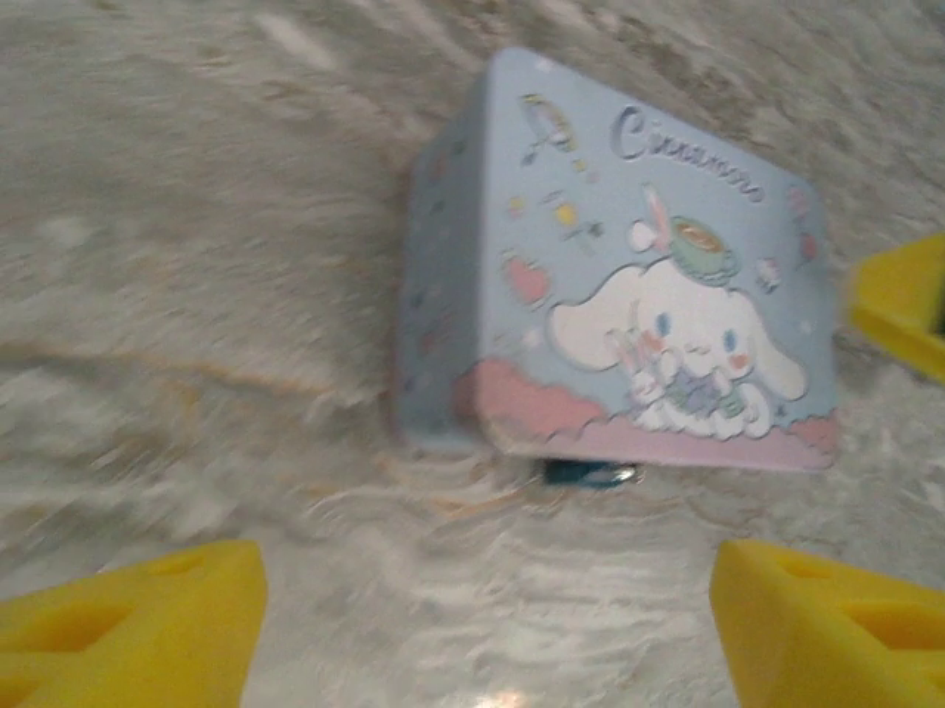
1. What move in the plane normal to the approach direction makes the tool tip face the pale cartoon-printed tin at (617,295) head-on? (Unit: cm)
right by 4.2cm, then up by 0.8cm
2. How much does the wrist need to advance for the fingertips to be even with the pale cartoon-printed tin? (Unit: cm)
11.0cm
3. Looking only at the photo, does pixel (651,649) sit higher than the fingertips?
no
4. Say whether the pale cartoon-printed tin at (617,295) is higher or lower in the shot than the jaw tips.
higher
